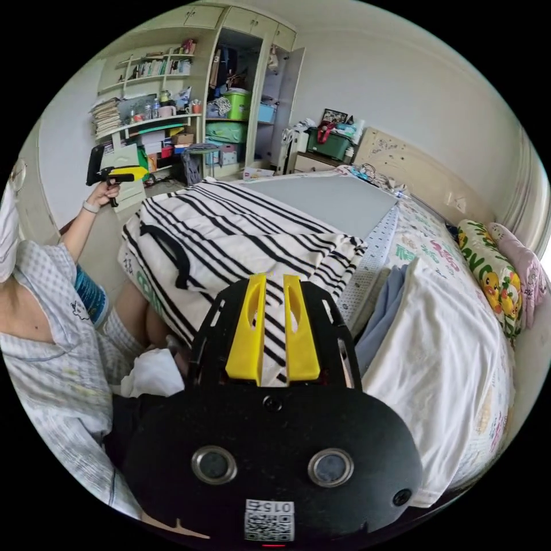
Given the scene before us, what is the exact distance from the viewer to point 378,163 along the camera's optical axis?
1.379m

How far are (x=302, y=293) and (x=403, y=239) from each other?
0.607 metres

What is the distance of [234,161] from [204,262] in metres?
2.345

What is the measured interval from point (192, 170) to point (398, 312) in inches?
76.45

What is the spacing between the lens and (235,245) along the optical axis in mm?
285

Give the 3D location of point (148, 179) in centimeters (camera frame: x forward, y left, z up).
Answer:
(143.5, 161.5, 125.0)

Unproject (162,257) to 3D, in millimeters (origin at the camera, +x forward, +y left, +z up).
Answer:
(253, 208, 38)

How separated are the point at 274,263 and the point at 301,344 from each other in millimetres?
208

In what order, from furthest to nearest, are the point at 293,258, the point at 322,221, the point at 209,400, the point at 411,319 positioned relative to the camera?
the point at 322,221
the point at 293,258
the point at 411,319
the point at 209,400

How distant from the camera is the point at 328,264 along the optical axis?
0.957 feet

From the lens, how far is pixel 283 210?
40.5 cm

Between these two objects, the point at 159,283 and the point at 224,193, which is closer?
the point at 159,283

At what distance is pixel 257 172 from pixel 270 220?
179.2cm

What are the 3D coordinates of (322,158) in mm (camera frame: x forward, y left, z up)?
(1485, -517, 1341)

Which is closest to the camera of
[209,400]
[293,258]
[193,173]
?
[209,400]

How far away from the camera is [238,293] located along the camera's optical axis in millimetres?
97

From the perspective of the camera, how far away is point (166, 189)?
145.3 cm

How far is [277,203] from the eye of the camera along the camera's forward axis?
1.420 feet

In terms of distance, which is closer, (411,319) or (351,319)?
(411,319)

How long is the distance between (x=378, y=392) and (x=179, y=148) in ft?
7.265

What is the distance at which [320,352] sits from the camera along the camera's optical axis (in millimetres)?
66

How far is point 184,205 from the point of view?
0.360m
